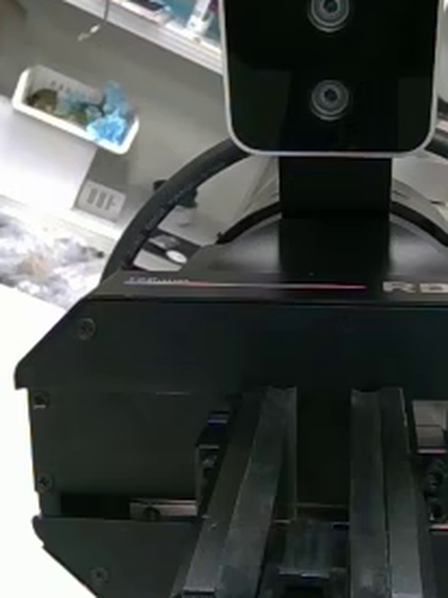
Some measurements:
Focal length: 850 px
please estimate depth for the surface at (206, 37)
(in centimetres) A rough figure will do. roughly 237 cm
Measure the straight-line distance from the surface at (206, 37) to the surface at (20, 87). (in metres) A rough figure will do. roughly 0.53 m
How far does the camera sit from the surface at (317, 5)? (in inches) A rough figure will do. roughly 6 in
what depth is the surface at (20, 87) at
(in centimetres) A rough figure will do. roughly 241 cm
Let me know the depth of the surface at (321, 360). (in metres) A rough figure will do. roughly 0.15 m
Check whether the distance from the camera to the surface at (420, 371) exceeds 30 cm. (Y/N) N
